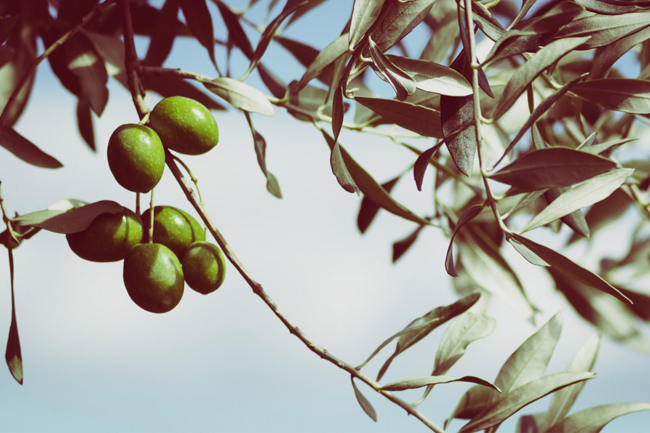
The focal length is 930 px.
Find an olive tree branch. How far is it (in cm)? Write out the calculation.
Location: (217, 234)
Edge pixels: (119, 0), (438, 432)
Size in pixels = √((438 − 119)² + (432 − 0)²) = 537 px
True size ≈ 14.5 cm
Depth = focal length × true size / size in pixels = 930 × 14.5 / 537 = 25.1 cm
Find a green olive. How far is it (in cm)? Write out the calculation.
Location: (184, 125)
Edge pixels: (153, 108), (217, 142)
Size in pixels = √((217 − 153)² + (142 − 108)²) = 72 px
True size ≈ 1.9 cm
Depth = focal length × true size / size in pixels = 930 × 1.9 / 72 = 24.5 cm
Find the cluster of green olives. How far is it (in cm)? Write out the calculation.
Location: (170, 223)
Edge pixels: (151, 311), (162, 100)
Size in pixels = √((162 − 151)² + (311 − 100)²) = 211 px
True size ≈ 5.7 cm
Depth = focal length × true size / size in pixels = 930 × 5.7 / 211 = 25.1 cm
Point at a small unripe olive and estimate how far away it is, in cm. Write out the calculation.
Location: (107, 236)
Edge pixels: (72, 250), (142, 223)
Size in pixels = √((142 − 72)² + (250 − 223)²) = 75 px
True size ≈ 2.0 cm
Depth = focal length × true size / size in pixels = 930 × 2.0 / 75 = 24.8 cm
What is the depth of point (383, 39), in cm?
22.8
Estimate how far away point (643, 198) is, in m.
0.361
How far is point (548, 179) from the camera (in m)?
0.208
